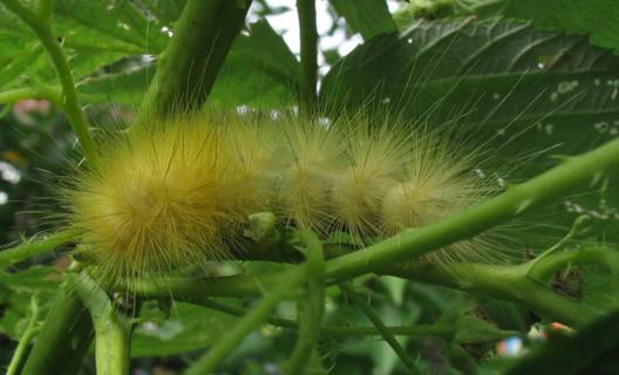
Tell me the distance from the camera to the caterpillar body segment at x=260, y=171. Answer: 6.1 inches
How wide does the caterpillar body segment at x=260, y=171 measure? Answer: 0.6 inches
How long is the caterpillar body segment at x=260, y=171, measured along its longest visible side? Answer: 1.8 inches
